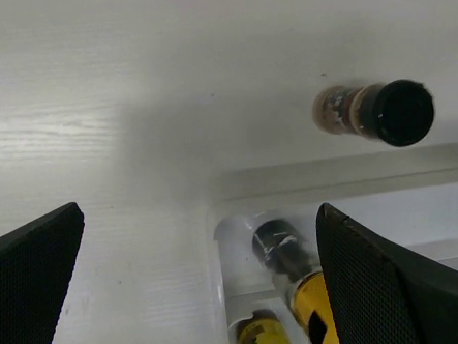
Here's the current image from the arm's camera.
L/R offset from the fingertips to the white divided tray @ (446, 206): right: 22.0 centimeters
the bottle @ (393, 113) side relative to gripper (left/right): right
the white divided tray depth: 37.2 centimeters
